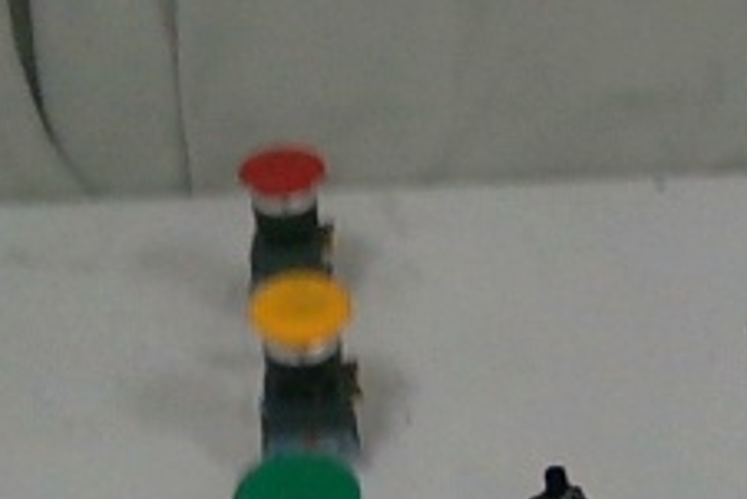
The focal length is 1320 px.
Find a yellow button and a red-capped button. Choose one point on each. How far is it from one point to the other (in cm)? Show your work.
Yellow button: at (299, 312), depth ~ 47.5 cm
Red-capped button: at (292, 170), depth ~ 57.5 cm
Offset in the image plane ~ 5.8 cm
Depth offset = 57.5 - 47.5 = 10.0 cm
Straight-line distance = sqrt(offset in the image plane**2 + depth offset**2) = sqrt(5.8**2 + 10.0**2) = 11.6 cm
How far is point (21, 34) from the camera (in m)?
0.643
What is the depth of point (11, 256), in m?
0.664
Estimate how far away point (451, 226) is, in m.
0.678
